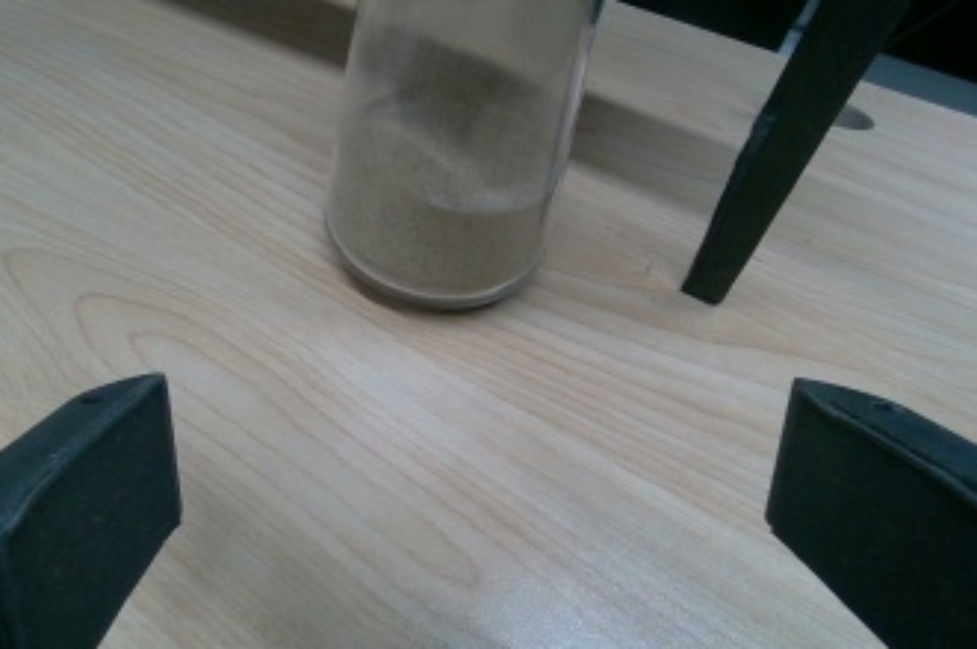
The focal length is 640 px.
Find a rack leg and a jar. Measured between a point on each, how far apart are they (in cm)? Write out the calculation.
Rack leg: at (777, 151), depth ≈ 14.4 cm
Jar: at (461, 151), depth ≈ 12.7 cm
Gap across the image ≈ 7.3 cm
Depth gap = 14.4 − 12.7 = 1.7 cm
Total distance = √(gap across the image² + depth gap²) = √(7.3² + 1.7²) = 7.5 cm
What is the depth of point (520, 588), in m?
0.110
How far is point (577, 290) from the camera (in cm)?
16.9
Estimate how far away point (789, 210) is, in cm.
21.7
